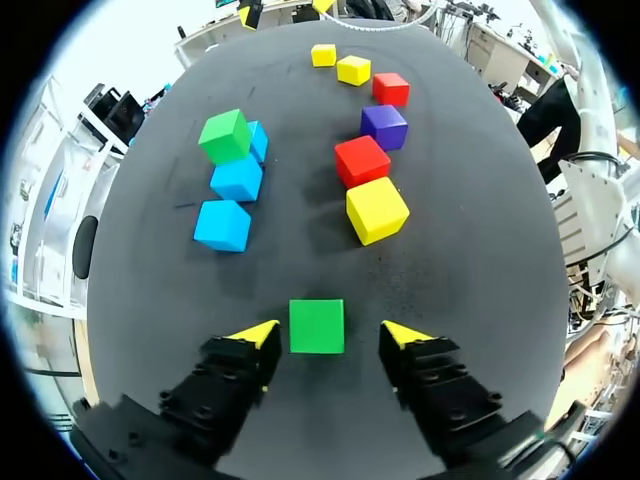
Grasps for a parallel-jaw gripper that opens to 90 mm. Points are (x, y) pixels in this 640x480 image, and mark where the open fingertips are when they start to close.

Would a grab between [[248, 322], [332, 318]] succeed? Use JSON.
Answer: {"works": false, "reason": "finger_hits_object"}

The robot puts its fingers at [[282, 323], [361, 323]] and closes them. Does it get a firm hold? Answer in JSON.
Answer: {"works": true}

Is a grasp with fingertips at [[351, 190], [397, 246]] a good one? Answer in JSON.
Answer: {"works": false, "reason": "blocked"}

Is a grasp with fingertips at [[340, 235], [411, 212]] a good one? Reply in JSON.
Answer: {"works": true}

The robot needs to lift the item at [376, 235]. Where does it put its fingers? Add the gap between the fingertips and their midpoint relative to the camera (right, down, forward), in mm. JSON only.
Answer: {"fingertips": [[339, 247], [403, 190]], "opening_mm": 67, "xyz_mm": [32, -20, 146]}

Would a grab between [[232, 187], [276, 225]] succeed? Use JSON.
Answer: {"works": false, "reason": "slips"}

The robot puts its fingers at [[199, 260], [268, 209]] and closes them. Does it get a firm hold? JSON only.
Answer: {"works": true}

